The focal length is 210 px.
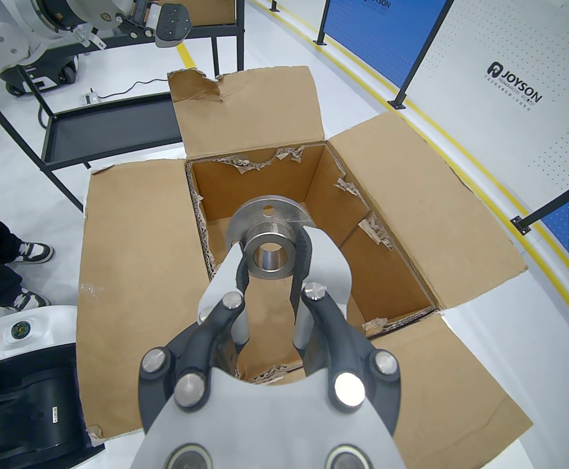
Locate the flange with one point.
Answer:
[266, 216]

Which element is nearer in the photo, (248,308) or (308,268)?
(308,268)

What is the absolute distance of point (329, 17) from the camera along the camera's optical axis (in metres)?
2.118

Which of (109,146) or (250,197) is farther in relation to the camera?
(109,146)

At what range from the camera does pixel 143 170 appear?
0.942ft

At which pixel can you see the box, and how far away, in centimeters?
(386, 275), 29.7 centimeters

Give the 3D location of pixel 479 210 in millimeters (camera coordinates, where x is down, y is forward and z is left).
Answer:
(-34, 269, -260)

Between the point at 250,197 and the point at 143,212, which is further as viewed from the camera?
the point at 250,197

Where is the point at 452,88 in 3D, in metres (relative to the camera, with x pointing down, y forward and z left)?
(-1.130, 1.514, -1.309)

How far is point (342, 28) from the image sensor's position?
6.734 feet

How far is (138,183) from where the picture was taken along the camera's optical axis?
0.909 feet

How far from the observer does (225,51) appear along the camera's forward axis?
1.948m

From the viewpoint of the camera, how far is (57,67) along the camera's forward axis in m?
1.282

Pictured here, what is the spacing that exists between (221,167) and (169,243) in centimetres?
15.4

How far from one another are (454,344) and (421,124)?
2183 mm

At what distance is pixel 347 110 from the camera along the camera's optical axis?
5.868ft

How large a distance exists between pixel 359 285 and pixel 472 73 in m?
2.019

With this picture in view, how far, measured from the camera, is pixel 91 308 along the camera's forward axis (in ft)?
0.638

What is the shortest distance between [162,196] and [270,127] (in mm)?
196
